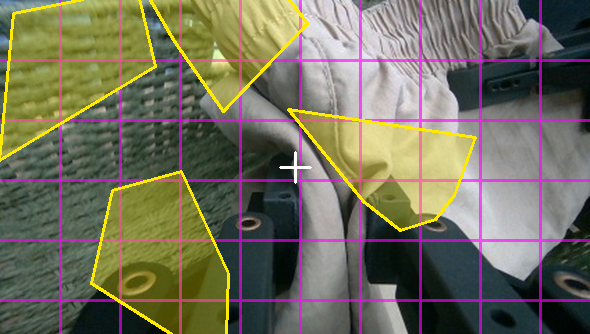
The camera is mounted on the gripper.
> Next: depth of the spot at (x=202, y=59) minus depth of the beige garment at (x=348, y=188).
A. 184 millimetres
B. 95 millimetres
B. 95 millimetres
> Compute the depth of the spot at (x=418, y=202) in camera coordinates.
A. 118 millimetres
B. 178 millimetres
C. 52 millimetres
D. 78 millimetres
A. 118 millimetres
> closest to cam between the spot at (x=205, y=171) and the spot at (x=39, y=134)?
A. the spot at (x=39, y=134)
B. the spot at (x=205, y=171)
A. the spot at (x=39, y=134)
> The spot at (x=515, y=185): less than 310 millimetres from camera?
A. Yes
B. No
A. Yes
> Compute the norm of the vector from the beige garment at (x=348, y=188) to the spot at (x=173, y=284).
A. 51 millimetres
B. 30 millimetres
A. 51 millimetres
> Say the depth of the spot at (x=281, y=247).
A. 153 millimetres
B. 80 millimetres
B. 80 millimetres
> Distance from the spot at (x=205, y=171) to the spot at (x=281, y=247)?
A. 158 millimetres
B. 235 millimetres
A. 158 millimetres
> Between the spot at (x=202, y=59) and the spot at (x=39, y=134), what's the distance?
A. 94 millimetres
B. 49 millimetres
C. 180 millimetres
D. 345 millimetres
A. 94 millimetres
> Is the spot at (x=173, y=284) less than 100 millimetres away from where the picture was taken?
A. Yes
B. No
A. Yes
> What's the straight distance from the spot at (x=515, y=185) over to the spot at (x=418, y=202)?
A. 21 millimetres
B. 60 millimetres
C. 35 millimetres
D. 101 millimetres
D. 101 millimetres
